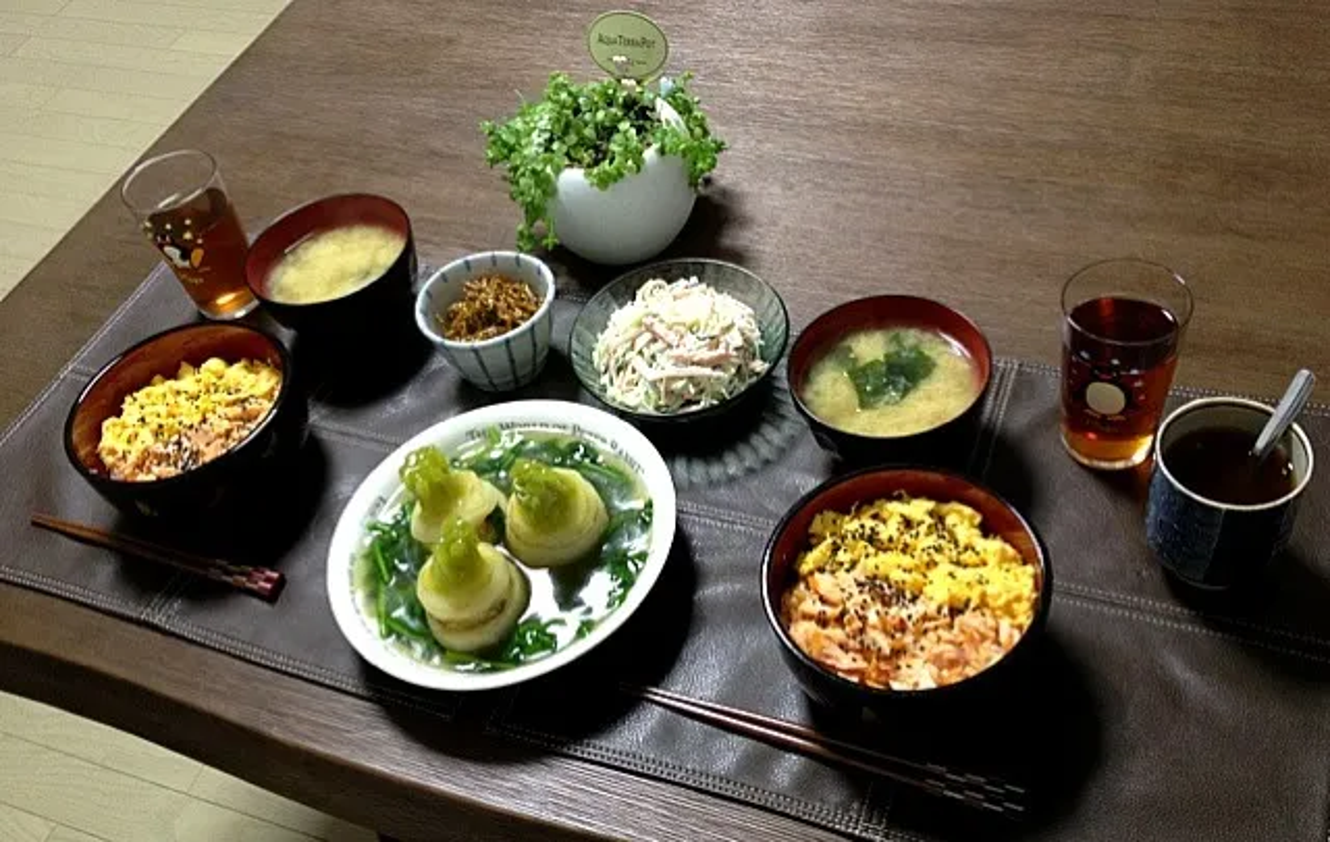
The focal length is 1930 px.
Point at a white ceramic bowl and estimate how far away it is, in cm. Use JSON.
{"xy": [449, 439], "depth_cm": 111.6}
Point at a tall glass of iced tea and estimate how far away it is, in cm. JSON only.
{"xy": [1119, 358], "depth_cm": 101.1}
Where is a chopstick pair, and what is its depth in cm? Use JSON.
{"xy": [846, 755], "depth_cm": 94.3}
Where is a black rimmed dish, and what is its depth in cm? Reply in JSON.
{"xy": [886, 489], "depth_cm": 100.8}
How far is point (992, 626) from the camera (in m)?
0.941
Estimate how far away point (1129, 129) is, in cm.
125.4
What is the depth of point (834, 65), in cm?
137.2
